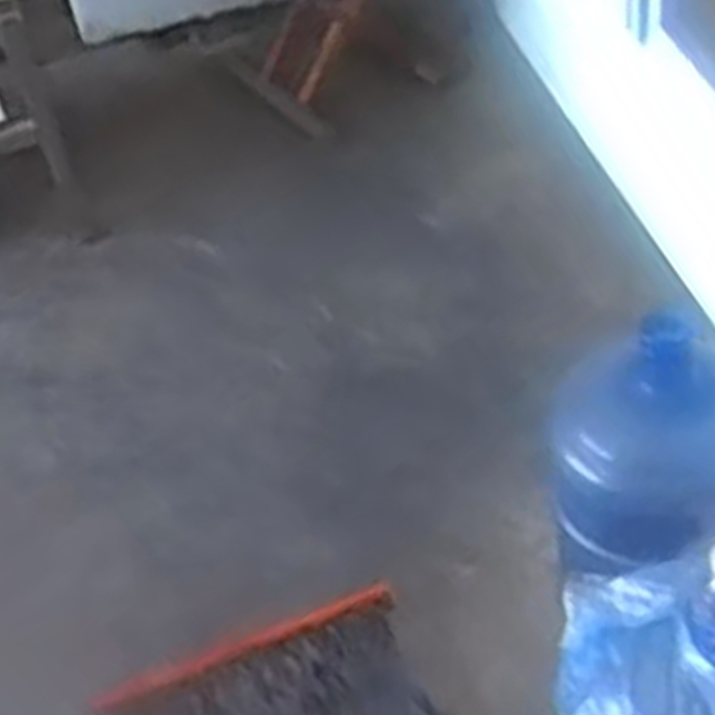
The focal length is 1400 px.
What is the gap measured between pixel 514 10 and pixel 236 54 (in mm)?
569

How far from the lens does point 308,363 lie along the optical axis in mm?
2088

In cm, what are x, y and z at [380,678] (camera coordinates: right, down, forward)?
(2.1, 31.1, 133.9)

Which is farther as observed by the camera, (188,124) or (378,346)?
(188,124)

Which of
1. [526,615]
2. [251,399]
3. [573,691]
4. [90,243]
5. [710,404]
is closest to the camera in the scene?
[573,691]

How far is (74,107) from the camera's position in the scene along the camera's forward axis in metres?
2.41

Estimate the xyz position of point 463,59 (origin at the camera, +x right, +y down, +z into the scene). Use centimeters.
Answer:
(17.9, -49.5, 238.7)

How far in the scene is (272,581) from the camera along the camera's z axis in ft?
5.61

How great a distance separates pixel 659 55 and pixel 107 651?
104.8 centimetres

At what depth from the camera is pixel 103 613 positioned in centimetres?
172.6

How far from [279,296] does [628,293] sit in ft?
1.80

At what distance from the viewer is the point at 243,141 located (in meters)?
2.42

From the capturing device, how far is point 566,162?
2.27 meters

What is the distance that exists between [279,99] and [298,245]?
1.141ft

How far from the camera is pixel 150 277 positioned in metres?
2.32

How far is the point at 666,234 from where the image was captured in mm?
1977

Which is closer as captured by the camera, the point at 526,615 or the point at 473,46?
the point at 526,615

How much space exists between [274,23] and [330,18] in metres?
0.22

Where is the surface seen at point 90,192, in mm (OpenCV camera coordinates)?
(-443, -271, 2397)

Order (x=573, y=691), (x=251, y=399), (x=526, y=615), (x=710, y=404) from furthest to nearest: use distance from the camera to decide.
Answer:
(x=251, y=399), (x=526, y=615), (x=710, y=404), (x=573, y=691)

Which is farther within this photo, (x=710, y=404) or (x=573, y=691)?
(x=710, y=404)

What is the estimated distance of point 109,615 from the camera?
1.72 m

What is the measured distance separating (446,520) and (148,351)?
65.8 cm
